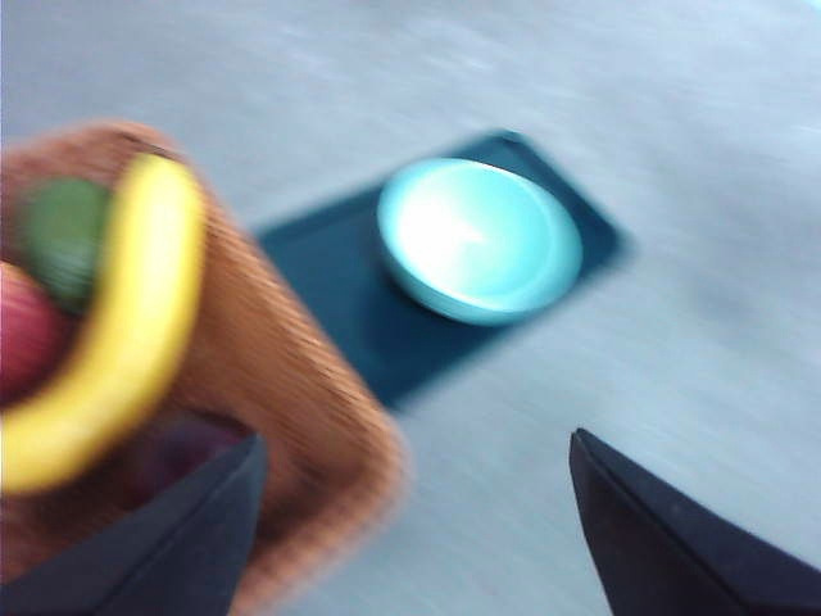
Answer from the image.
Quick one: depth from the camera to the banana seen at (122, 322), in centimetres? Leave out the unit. 29.5
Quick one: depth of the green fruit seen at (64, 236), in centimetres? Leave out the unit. 30.9
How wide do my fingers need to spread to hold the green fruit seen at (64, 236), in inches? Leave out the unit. 1.7
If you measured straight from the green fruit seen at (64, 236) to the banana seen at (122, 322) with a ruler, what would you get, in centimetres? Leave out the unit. 6.0
